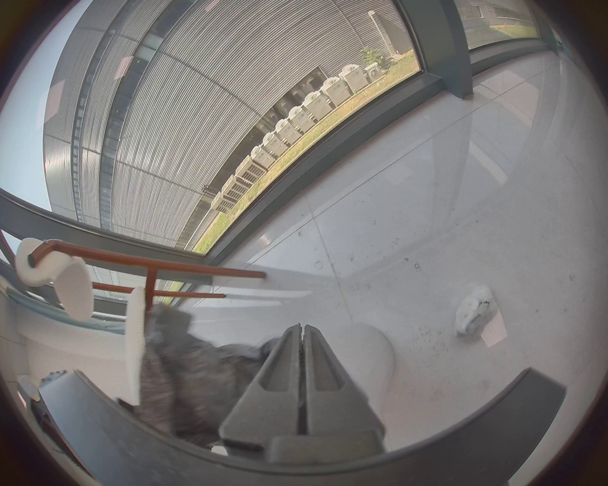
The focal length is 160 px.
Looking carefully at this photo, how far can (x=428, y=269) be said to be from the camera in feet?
0.992

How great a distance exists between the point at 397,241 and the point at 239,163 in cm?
57.8

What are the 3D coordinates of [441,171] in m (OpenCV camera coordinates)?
(0.347, -0.181, 0.312)

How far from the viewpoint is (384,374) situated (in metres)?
0.295

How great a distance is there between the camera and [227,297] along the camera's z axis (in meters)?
0.767

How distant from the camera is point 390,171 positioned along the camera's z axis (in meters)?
0.404

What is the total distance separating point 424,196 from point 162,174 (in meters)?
0.841

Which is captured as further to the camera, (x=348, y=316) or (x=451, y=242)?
(x=348, y=316)

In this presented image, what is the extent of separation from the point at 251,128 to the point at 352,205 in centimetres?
40.9

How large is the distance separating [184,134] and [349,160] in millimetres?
548

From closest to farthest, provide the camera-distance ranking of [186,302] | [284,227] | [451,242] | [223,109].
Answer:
[451,242]
[223,109]
[284,227]
[186,302]

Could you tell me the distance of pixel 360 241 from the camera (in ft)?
1.380

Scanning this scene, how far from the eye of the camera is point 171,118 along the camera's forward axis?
1.107 ft

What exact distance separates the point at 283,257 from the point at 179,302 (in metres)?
1.453

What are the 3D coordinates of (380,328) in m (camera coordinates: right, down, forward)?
(0.180, 0.197, 0.336)

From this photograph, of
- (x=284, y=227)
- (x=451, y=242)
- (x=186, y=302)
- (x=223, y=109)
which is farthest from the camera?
(x=186, y=302)

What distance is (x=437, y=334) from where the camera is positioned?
0.255 meters

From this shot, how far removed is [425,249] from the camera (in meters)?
0.315

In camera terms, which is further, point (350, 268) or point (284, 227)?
point (284, 227)

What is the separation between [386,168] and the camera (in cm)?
41.2

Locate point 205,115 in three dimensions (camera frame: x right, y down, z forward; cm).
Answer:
(-29.4, -38.9, 37.3)

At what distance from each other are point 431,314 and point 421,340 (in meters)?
0.062

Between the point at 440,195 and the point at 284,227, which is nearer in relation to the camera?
the point at 440,195
